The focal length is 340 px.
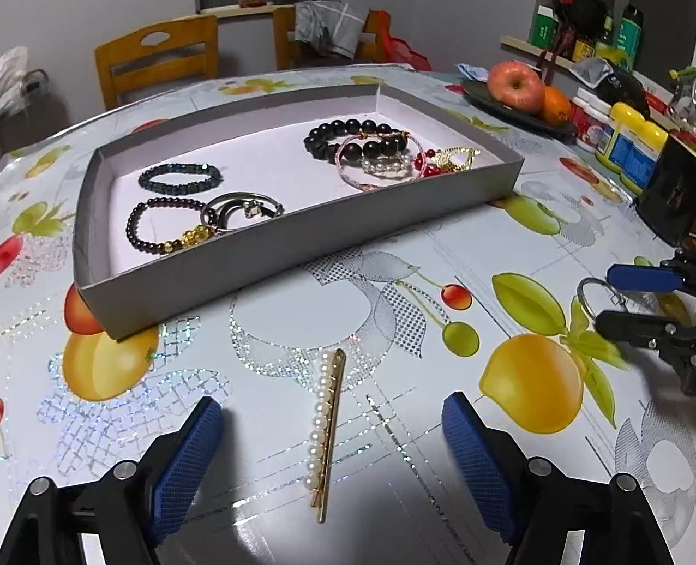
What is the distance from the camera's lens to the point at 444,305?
162mm

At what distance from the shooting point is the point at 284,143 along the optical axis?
0.895 feet

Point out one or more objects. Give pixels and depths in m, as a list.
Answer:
- pearl hairpin (326, 433): 0.114 m
- tray (301, 242): 0.157 m
- table (389, 553): 0.084 m

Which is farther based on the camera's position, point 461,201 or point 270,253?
point 461,201

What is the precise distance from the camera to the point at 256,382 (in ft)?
0.415

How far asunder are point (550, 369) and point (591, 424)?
0.036m

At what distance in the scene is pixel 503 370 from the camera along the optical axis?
0.138m

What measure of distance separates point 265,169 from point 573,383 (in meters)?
0.243

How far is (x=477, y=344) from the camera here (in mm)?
147

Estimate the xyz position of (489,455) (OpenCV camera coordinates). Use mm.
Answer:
(38, 44, 74)

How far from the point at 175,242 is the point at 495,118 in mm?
461

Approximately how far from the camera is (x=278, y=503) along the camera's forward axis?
9.4 cm

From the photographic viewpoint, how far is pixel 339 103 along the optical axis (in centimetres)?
31.6

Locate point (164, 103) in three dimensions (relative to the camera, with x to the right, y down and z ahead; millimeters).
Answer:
(-264, -272, 391)

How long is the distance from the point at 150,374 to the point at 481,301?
16.3cm

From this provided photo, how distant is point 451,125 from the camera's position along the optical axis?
27.4 centimetres

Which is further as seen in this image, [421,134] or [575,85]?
[575,85]

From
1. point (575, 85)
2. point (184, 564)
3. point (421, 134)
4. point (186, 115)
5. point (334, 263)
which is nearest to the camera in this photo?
point (184, 564)
